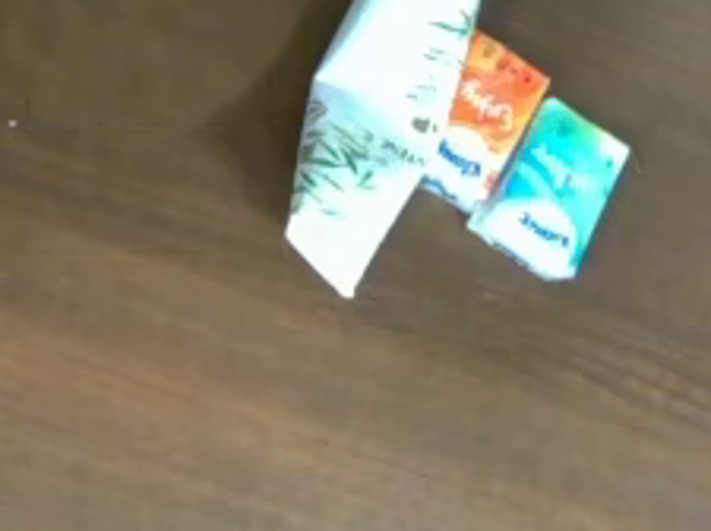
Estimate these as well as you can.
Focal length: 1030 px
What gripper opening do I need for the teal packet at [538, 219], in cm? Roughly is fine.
Around 5 cm.
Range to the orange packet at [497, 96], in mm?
Around 494 mm.
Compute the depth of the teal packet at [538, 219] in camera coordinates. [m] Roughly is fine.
Around 0.49 m.
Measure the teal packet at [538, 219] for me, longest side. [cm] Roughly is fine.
Around 8 cm.
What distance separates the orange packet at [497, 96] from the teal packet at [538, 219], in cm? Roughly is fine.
Around 6 cm.
